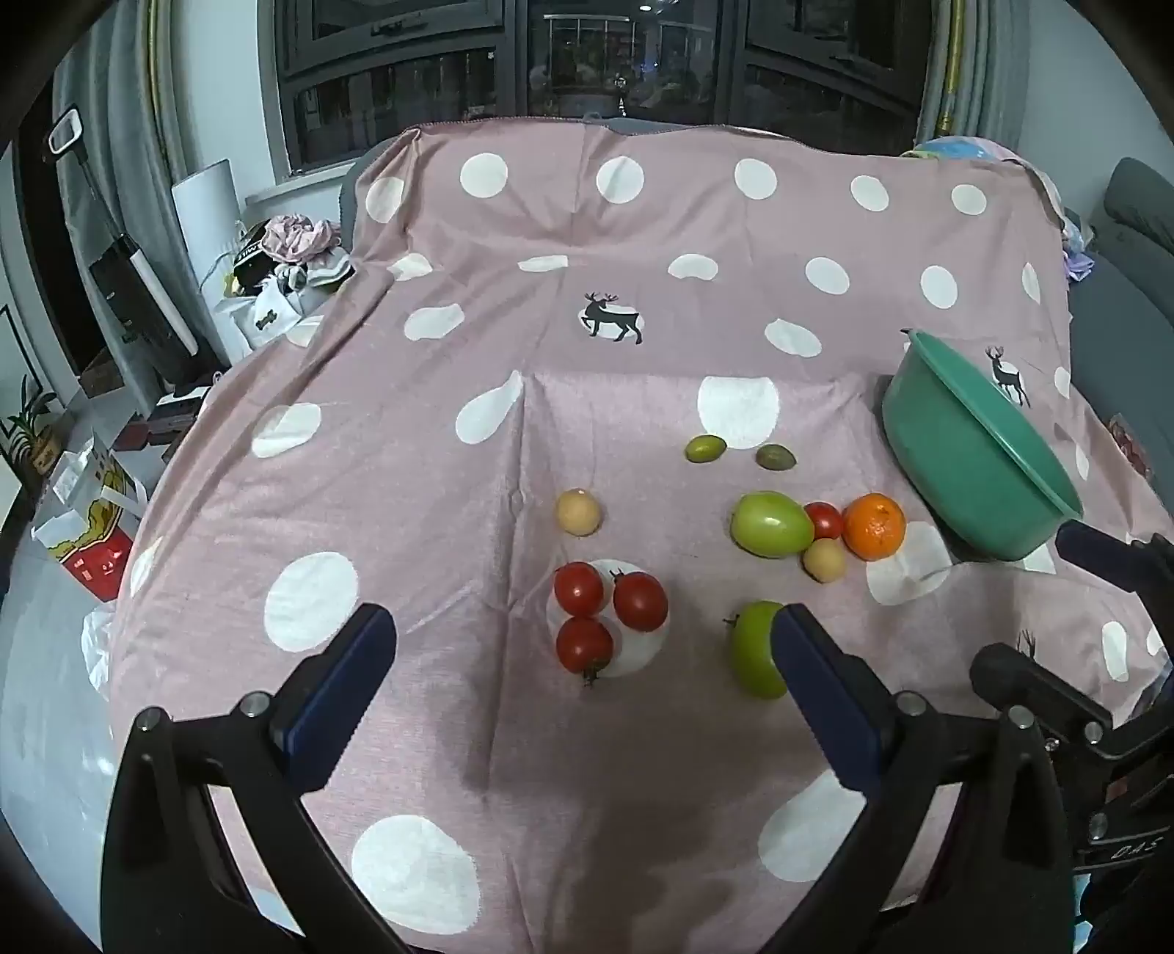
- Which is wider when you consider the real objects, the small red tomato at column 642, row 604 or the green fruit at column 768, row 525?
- the green fruit
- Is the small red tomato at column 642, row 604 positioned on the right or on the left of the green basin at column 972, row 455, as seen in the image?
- left
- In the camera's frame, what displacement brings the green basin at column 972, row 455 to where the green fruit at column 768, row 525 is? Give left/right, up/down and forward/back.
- 0.130m left; 0.041m down; 0.044m forward
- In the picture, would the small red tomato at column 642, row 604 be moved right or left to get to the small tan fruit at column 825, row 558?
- right
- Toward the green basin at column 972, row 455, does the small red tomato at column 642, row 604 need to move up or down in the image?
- up
